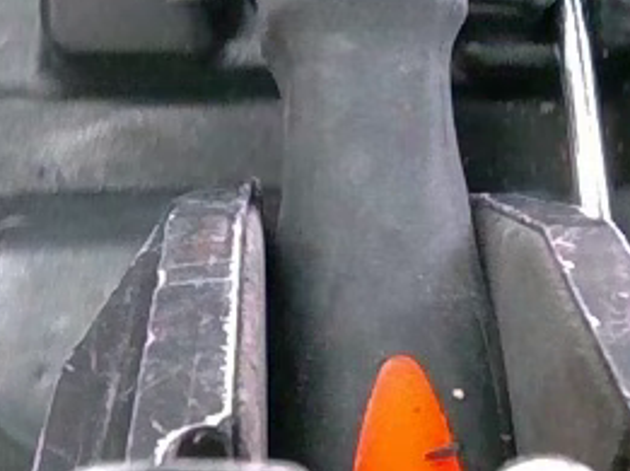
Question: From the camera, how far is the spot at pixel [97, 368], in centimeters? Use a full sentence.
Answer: The z-distance from the camera to the spot at pixel [97, 368] is 7.1 cm.

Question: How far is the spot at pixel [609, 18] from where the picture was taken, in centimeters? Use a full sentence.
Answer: The distance from the camera to the spot at pixel [609, 18] is 11.9 cm.

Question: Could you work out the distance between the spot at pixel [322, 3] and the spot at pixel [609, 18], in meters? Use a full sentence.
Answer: A string stretched from the spot at pixel [322, 3] to the spot at pixel [609, 18] would measure 0.044 m.

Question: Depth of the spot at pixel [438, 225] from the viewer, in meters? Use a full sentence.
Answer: The distance from the camera to the spot at pixel [438, 225] is 0.090 m.

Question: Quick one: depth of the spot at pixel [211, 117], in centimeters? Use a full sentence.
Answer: The depth of the spot at pixel [211, 117] is 12.5 cm.

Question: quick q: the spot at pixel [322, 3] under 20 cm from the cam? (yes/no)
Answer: Yes.

